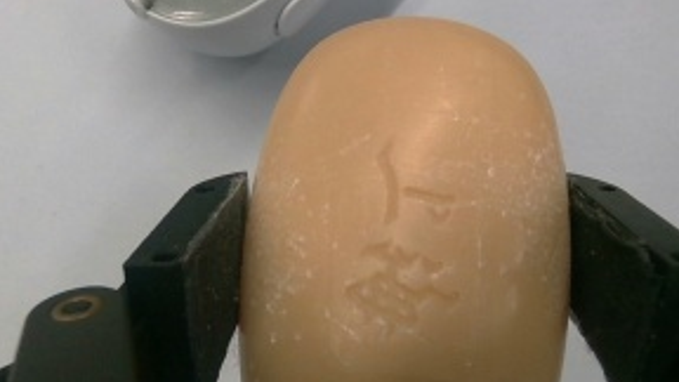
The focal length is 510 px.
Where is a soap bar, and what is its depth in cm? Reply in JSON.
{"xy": [404, 300], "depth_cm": 7.6}
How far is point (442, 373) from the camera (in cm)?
7.6
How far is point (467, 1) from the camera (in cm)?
22.5
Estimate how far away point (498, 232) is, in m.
0.08
